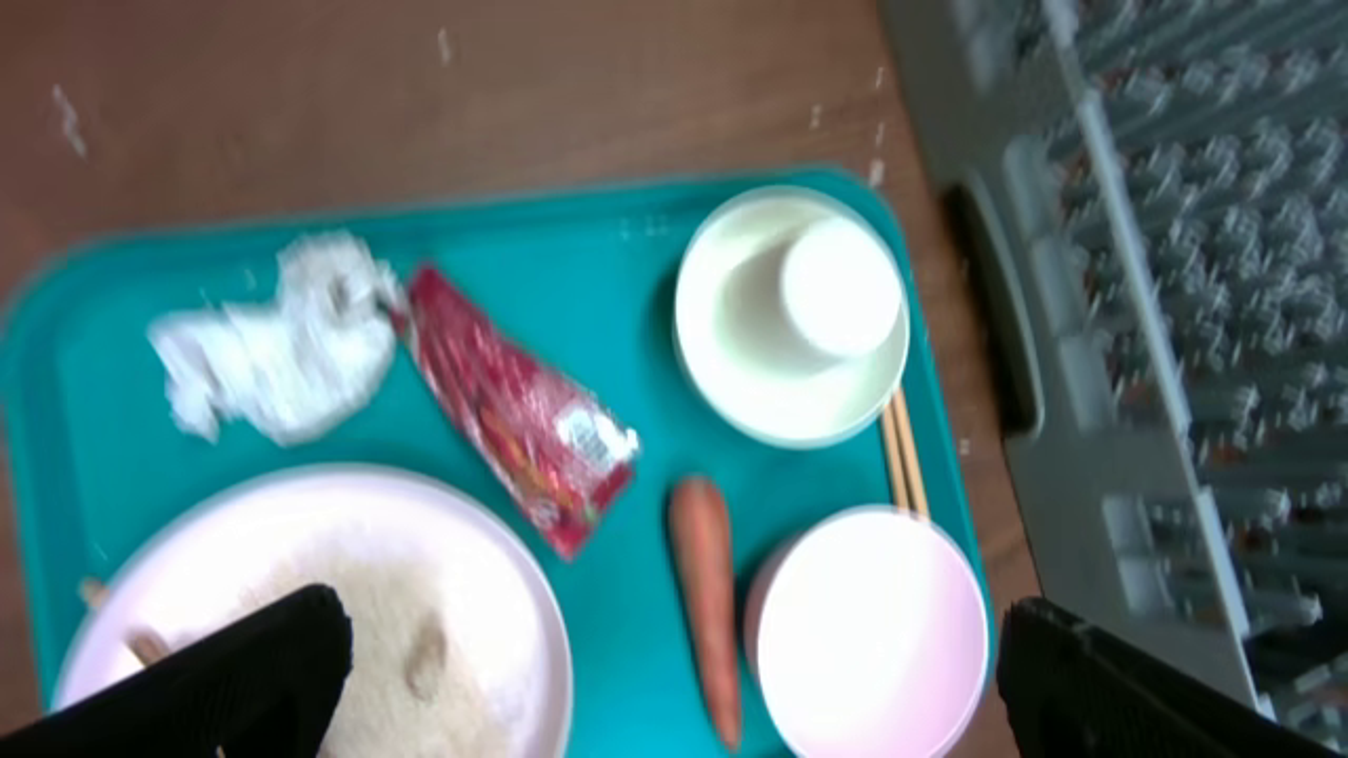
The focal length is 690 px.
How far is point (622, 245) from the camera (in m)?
0.349
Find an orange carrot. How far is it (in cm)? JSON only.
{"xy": [700, 519], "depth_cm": 31.5}
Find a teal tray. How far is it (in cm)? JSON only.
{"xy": [563, 260], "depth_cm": 34.0}
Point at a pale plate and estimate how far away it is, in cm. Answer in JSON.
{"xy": [207, 559], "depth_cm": 26.9}
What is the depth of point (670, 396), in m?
0.346
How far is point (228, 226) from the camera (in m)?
0.302
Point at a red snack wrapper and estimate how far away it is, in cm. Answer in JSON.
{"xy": [554, 443], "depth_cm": 31.7}
